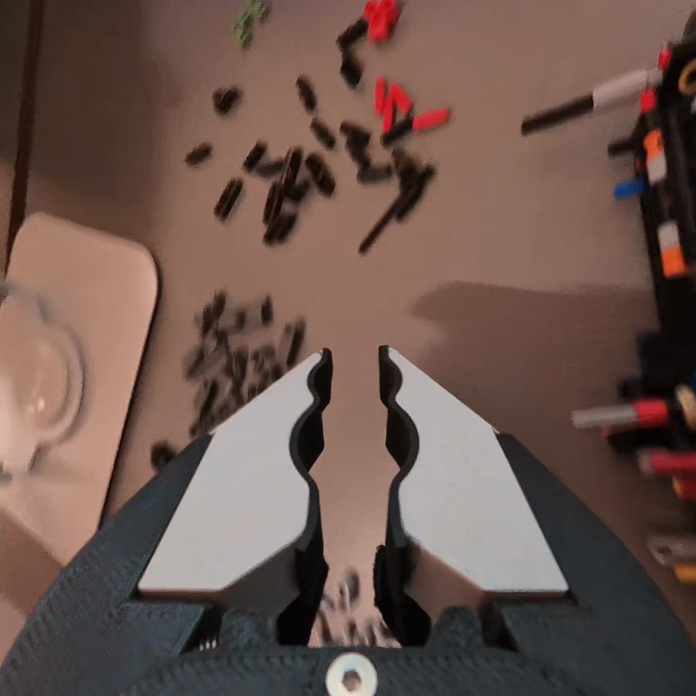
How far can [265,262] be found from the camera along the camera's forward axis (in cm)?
23.6

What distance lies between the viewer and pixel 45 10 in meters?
0.353

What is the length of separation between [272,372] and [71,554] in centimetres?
21.4

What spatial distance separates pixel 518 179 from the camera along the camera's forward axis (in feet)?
0.598

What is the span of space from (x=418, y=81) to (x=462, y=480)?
197 millimetres

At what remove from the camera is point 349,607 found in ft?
0.604

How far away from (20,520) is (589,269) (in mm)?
410

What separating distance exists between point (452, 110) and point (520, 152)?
3.9 centimetres

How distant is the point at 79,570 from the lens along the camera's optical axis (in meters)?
0.062

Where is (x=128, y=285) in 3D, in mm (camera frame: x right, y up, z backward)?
(-143, 38, -278)

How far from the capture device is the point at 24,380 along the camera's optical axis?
0.306 metres

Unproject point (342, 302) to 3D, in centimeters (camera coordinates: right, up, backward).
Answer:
(-0.2, 2.1, -21.2)

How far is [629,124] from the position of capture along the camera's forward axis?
16.7 cm

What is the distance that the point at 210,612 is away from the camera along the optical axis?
5.7 centimetres

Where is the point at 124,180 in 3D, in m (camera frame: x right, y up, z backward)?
(-0.150, 0.109, -0.295)

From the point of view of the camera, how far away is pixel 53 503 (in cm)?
29.2

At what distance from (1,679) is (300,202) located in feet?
0.713
